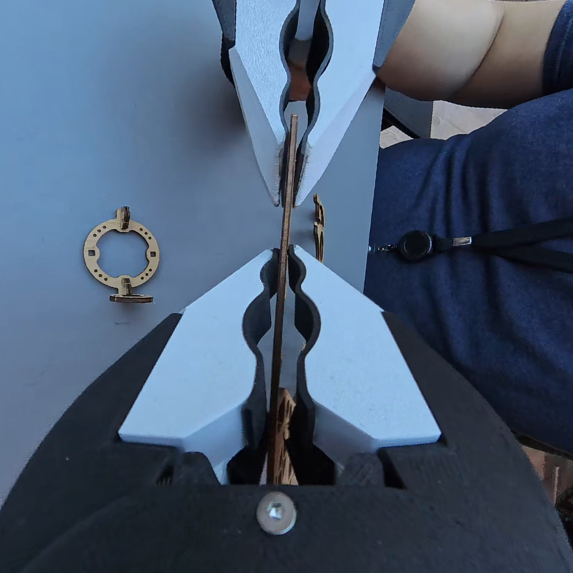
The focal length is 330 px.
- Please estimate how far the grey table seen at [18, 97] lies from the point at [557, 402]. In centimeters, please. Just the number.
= 41.7
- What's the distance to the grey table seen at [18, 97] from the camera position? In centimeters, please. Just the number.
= 16.8
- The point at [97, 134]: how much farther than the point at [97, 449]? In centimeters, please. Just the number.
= 12.7
